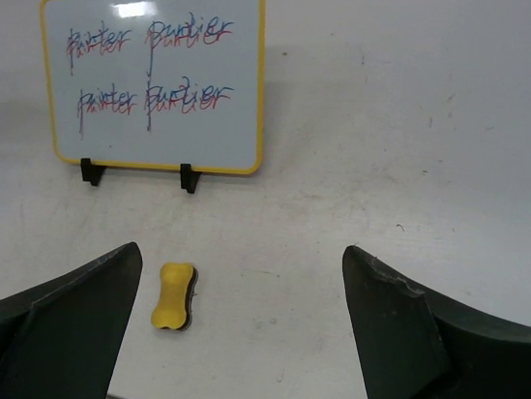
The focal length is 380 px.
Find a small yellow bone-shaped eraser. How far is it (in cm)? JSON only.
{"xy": [177, 276], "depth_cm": 41.8}
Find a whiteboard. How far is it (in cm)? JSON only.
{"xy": [154, 68], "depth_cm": 45.1}
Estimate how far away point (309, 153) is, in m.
0.470
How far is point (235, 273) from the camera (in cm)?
42.4
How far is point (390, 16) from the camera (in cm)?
53.8
